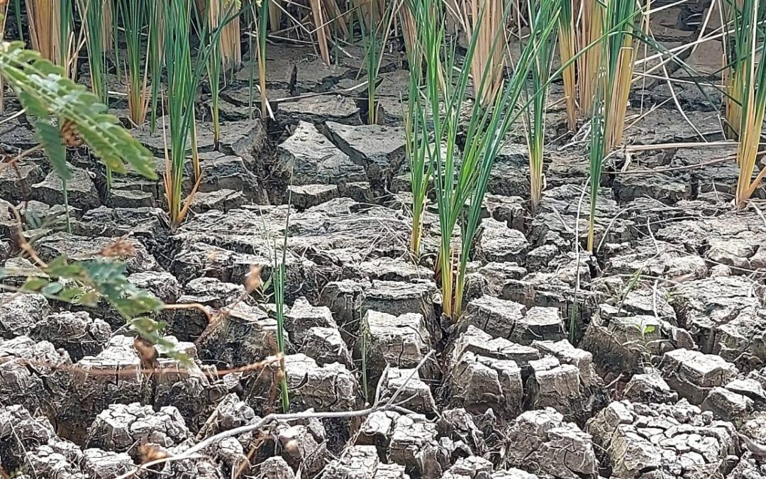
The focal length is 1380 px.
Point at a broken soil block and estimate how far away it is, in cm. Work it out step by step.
Location: (132, 384)
Edge pixels: (68, 392), (206, 376)
Size in the image = √((206 - 68)² + (392 - 376)²) = 139 px
True size ≈ 17.6 cm
Depth = focal length · true size / size in the image = 1380 · 17.6 / 139 = 174.7 cm
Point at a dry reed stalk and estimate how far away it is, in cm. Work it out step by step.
Location: (620, 96)
Edge pixels: (610, 150), (630, 36)
Size in the image = √((630 - 610)² + (150 - 36)²) = 116 px
True size ≈ 21.9 cm
Depth = focal length · true size / size in the image = 1380 · 21.9 / 116 = 260.5 cm
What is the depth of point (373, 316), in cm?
193.0
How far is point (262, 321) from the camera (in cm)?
189.9
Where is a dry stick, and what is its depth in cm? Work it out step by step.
Location: (147, 370)
Edge pixels: (0, 363), (278, 363)
Size in the image = 278 - 0 = 278 px
True size ≈ 27.8 cm
Depth = focal length · true size / size in the image = 1380 · 27.8 / 278 = 138.0 cm
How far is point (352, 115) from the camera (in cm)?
296.0
